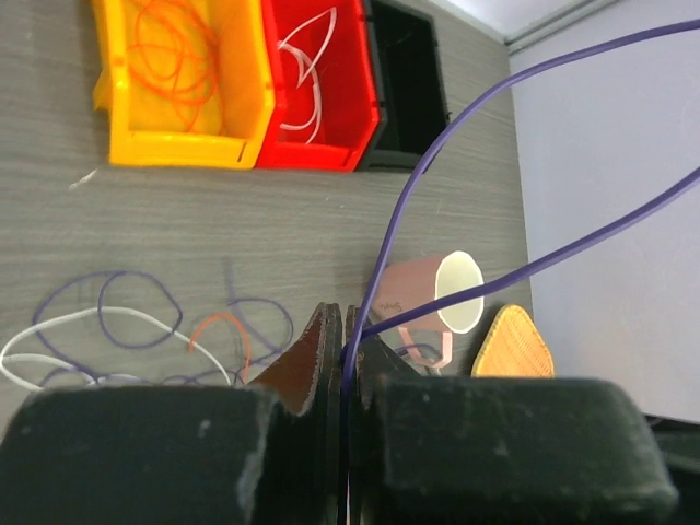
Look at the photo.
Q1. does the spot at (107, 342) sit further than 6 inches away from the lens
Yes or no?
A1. Yes.

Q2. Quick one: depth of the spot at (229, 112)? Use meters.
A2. 0.393 meters.

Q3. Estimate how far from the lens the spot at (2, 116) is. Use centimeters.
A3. 30.1 centimeters.

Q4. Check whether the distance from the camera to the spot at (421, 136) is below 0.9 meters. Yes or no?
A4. Yes.

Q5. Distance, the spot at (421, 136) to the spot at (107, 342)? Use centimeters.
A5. 40.8 centimeters.

